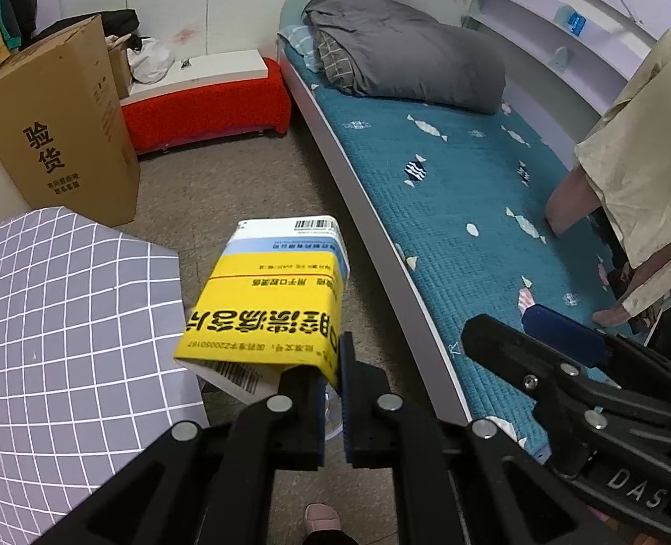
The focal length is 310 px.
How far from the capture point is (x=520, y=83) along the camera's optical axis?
4.072ft

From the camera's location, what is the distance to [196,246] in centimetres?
108.3

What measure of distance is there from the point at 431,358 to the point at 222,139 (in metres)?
1.394

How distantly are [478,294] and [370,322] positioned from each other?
0.460m

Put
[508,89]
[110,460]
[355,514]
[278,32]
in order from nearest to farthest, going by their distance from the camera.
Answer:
[110,460] → [355,514] → [278,32] → [508,89]

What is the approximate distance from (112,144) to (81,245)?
856 mm

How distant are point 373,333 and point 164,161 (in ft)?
4.107

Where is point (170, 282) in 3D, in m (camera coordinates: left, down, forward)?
(0.171, 0.011, 0.284)

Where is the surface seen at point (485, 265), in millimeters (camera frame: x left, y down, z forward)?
(-388, -16, 724)

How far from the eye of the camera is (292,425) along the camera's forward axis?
7.4 cm

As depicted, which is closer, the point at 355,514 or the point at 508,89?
the point at 355,514

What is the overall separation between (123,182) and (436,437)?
1307 mm

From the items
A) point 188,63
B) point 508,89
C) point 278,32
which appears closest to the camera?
point 188,63

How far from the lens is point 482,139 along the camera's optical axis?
41.89 inches

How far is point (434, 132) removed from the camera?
100.4cm

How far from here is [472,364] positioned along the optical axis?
58.2 centimetres

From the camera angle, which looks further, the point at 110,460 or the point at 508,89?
the point at 508,89

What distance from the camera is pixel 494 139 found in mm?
1091

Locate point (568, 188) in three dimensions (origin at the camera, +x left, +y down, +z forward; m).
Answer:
(-0.704, -0.248, 0.696)

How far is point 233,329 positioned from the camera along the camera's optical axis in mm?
101

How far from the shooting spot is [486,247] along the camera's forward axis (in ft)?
2.489

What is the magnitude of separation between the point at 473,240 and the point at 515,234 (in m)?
0.185

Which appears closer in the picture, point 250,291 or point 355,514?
point 250,291
